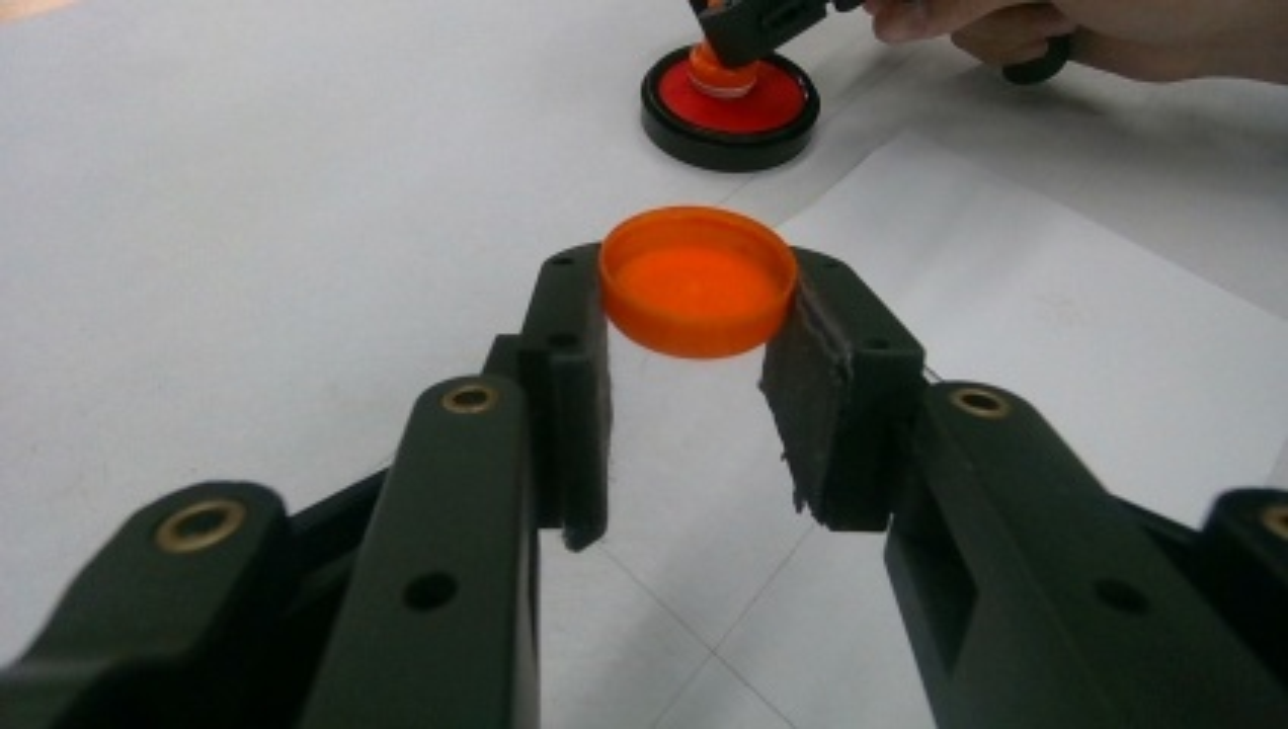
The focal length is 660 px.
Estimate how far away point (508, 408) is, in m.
0.078
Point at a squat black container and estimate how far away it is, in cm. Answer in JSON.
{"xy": [730, 107], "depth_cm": 24.8}
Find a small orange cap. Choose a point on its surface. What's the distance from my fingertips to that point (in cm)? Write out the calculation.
Where the fingertips would meet: pixel (673, 336), depth ~ 10.8 cm
Small orange cap: pixel (700, 280), depth ~ 11.2 cm
Ahead = object depth - fingertip depth = 11.2 - 10.8 = 0.4 cm
Right of the fingertips ~ 0.5 cm
Down from the fingertips ~ -1.0 cm
Straight-line distance = sqrt(ahead**2 + right**2 + down**2) = sqrt(0.4**2 + 0.5**2 + (-1.0)**2) = 1.2 cm
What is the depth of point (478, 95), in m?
0.268
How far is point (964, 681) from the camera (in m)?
0.065
